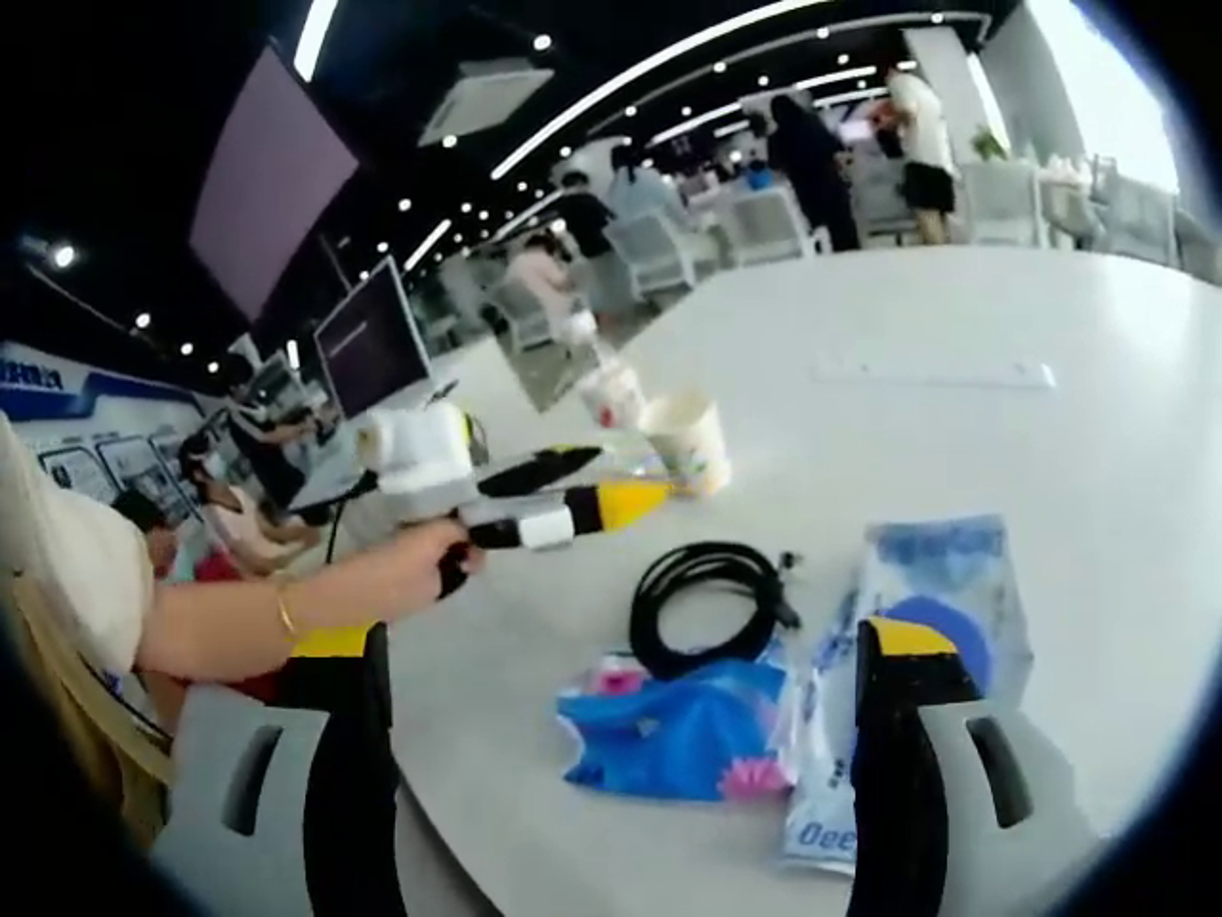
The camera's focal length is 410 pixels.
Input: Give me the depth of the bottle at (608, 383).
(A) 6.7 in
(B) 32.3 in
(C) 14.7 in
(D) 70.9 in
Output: (C) 14.7 in
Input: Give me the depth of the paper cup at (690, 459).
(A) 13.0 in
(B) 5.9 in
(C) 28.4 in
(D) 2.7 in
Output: (A) 13.0 in
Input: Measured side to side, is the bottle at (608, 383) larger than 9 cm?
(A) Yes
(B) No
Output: (B) No
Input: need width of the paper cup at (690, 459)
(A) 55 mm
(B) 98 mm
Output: (A) 55 mm
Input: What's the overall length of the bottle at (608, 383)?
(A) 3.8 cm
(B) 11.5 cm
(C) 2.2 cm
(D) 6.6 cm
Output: (B) 11.5 cm
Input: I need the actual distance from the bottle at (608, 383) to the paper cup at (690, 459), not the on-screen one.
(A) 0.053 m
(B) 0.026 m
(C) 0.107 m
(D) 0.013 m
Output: (C) 0.107 m
